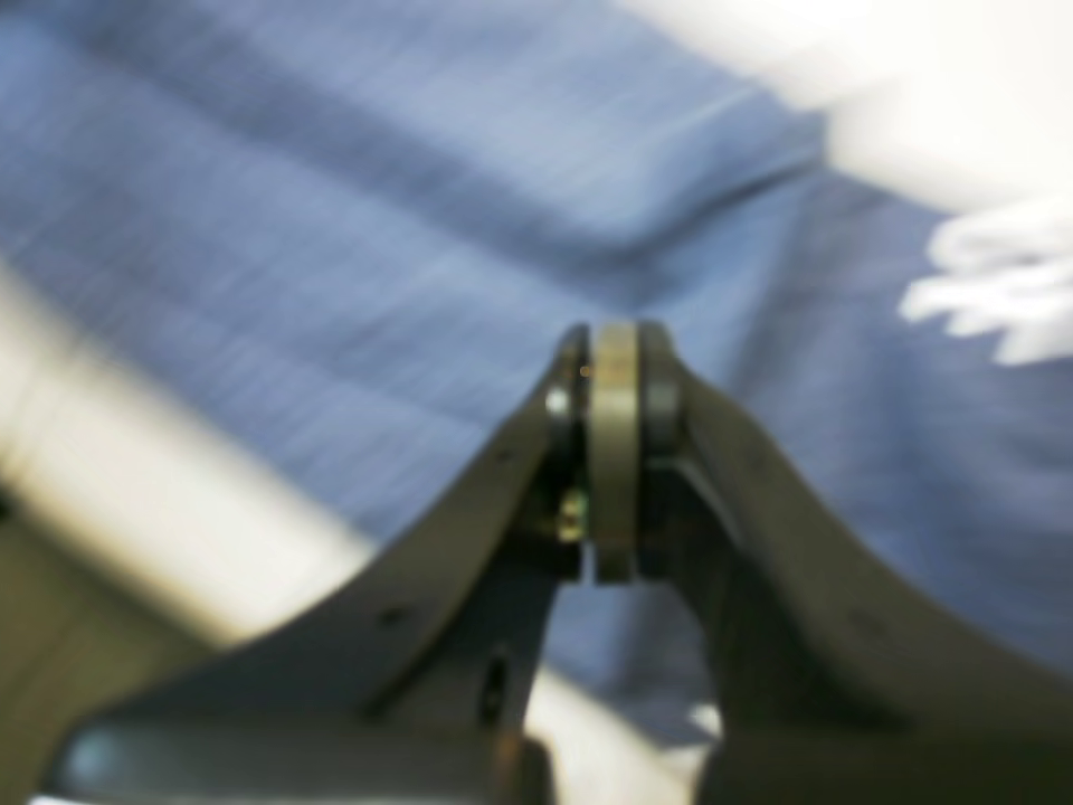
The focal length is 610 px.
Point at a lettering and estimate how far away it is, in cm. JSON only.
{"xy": [1027, 292], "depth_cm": 17.3}
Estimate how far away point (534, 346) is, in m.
0.187
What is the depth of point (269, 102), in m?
0.195
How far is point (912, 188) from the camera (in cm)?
17.6
